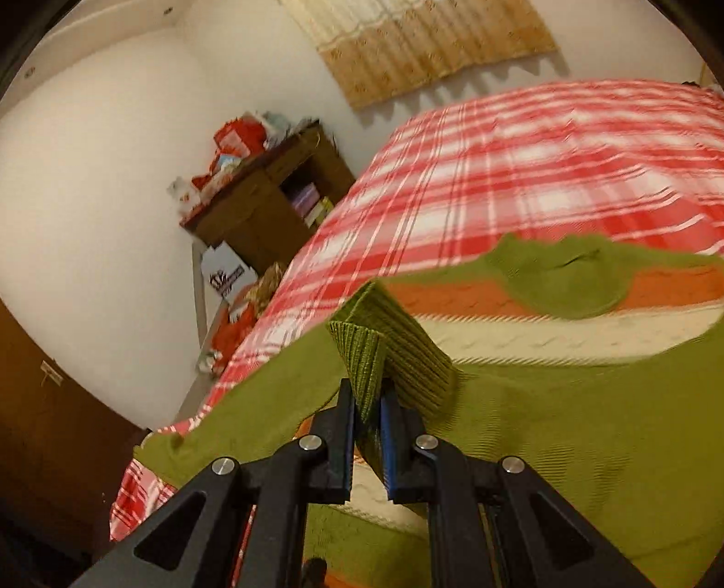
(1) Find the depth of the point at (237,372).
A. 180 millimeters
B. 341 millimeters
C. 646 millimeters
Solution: B
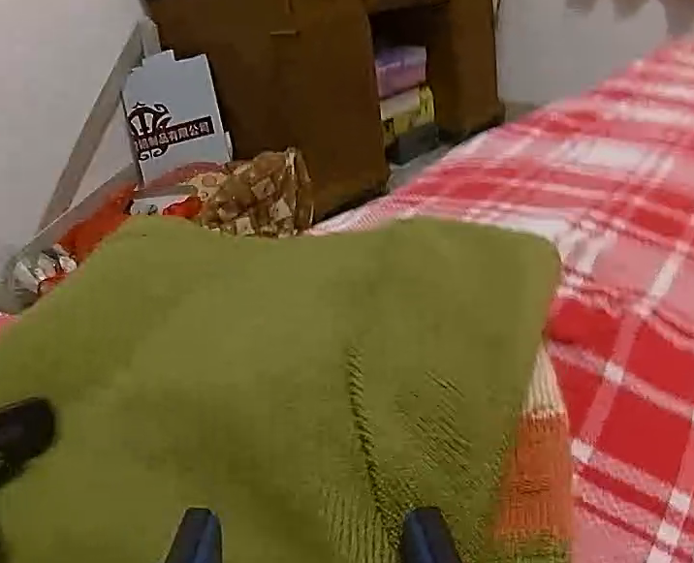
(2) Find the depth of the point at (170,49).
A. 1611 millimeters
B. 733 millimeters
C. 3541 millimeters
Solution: A
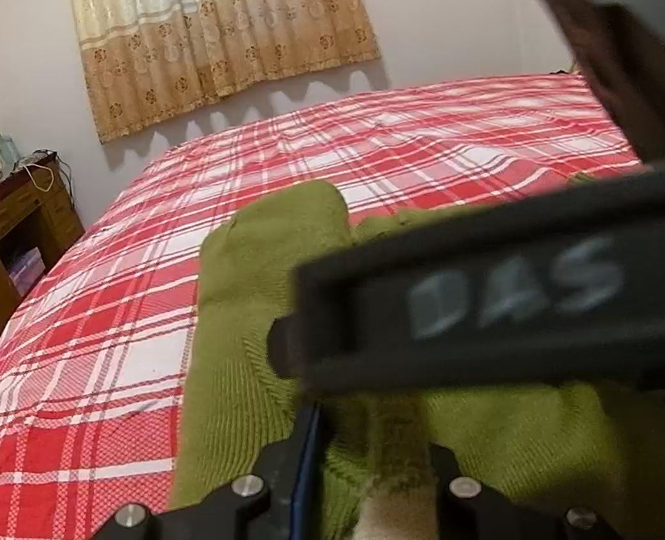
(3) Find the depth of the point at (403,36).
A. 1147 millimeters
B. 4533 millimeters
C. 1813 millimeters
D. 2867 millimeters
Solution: C
